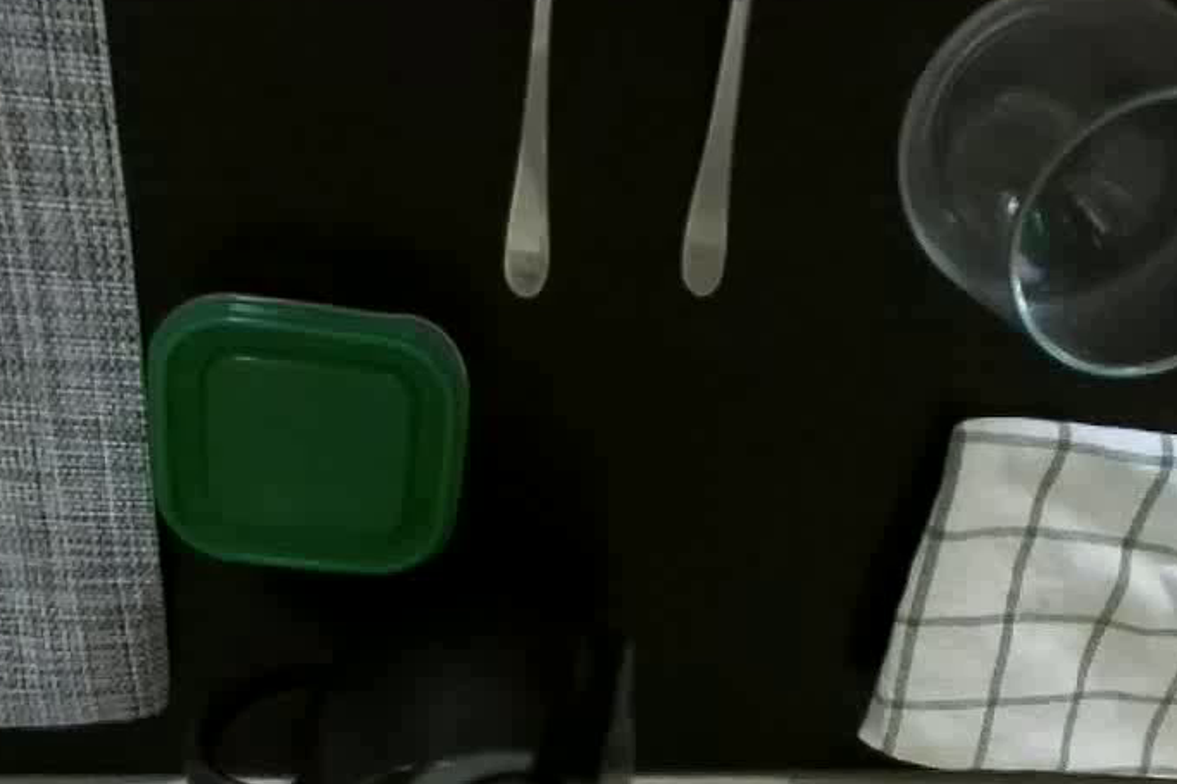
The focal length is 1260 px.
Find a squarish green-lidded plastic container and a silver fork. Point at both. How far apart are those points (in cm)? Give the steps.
Squarish green-lidded plastic container: pixel (300, 390), depth ≈ 37.3 cm
Silver fork: pixel (714, 174), depth ≈ 38.3 cm
Difference in the image plane ≈ 13.9 cm
Depth difference = 38.3 - 37.3 = 1.0 cm
Straight-line distance = sqrt(difference in the image plane^2 + depth difference^2) = sqrt(13.9^2 + 1.0^2) = 13.9 cm
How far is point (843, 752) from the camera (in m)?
0.53
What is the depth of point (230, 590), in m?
0.45
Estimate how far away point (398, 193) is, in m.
0.38
